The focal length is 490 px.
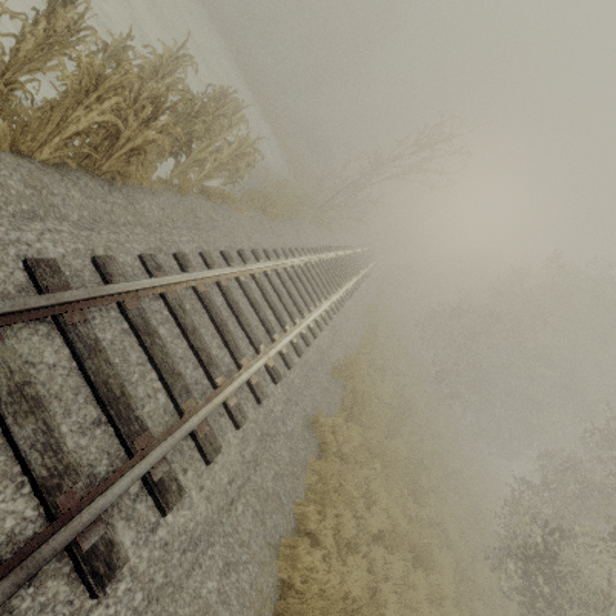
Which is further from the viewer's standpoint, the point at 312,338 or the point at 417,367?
the point at 417,367

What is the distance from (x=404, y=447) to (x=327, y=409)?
581 cm

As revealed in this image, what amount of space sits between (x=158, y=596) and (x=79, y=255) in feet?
10.5

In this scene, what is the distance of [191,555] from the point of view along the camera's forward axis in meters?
4.33

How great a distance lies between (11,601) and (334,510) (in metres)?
5.79

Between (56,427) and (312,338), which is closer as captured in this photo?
(56,427)

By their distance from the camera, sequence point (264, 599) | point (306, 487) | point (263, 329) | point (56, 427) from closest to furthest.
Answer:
1. point (56, 427)
2. point (264, 599)
3. point (306, 487)
4. point (263, 329)

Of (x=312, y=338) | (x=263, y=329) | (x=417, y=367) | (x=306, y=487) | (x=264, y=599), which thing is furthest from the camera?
(x=417, y=367)

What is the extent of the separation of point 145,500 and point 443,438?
23.9 metres

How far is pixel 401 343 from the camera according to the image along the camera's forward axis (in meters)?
32.6

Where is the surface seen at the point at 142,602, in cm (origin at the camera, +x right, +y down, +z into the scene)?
(-121, 212, 353)

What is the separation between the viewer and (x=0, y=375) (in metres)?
3.23

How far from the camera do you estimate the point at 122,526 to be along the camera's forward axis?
12.0 feet

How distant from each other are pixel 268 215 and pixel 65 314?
11698 millimetres

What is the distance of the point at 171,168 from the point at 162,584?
962 cm

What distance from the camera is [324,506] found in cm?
767

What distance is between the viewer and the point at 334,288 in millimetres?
18545

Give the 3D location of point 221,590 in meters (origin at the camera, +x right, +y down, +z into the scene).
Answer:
(-0.81, 2.59, 4.56)

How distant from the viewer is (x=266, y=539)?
5.70 m

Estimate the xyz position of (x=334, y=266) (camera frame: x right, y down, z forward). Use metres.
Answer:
(1.06, -1.84, 21.50)

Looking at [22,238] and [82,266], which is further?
[82,266]

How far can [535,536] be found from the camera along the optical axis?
13.0 m
